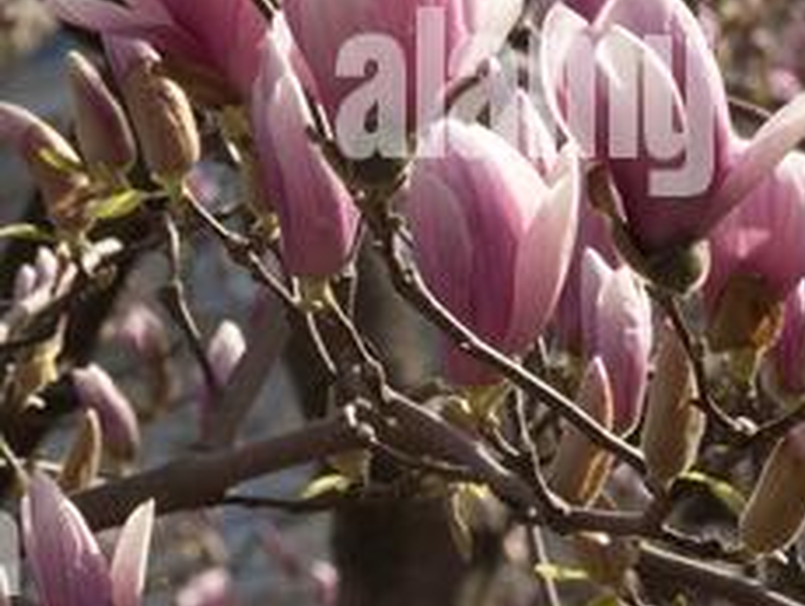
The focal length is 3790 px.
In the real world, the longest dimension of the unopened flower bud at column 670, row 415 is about 39 millimetres.
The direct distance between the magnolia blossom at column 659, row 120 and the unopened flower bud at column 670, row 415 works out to 87 millimetres.
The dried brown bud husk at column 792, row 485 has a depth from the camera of 956 millimetres.
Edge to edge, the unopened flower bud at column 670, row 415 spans 14 millimetres.
